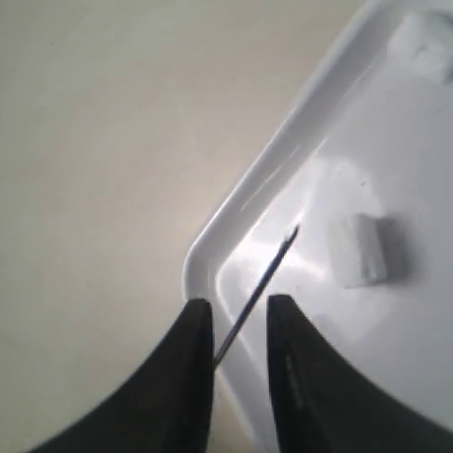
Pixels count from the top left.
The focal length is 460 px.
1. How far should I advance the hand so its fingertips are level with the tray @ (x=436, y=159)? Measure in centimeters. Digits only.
6.4
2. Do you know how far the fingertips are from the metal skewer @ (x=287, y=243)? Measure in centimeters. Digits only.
10.1
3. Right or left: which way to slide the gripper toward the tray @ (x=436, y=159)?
right
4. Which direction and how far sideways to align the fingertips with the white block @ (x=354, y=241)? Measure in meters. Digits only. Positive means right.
0.045
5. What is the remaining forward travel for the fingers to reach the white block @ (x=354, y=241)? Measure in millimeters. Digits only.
60
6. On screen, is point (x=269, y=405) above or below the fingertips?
below
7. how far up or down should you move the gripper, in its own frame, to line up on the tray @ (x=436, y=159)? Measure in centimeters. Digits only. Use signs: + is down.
-3.0
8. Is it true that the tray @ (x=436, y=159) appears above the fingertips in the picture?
yes
